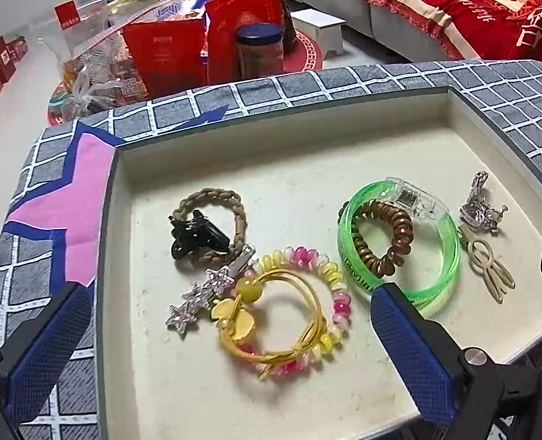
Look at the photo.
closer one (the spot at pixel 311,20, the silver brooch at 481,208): The silver brooch at 481,208.
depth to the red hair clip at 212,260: Not found.
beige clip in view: Yep.
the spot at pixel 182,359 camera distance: 6.3 in.
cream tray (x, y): 281,431
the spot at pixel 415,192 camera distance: 7.5 in.
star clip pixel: 197,300
